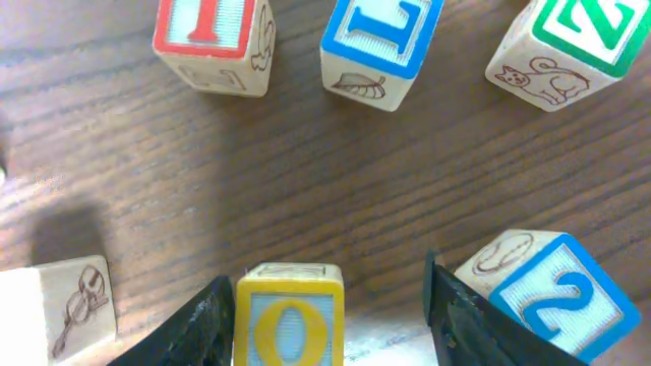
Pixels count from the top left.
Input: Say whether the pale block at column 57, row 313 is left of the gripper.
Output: yes
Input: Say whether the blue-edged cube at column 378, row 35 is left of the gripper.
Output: no
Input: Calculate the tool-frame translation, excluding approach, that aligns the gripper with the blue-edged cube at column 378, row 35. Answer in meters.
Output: right by 0.017 m / up by 0.070 m
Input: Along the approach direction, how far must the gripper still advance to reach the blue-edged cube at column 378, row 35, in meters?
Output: roughly 0.034 m
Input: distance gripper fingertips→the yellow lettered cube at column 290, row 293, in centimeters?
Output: roughly 1.2 cm
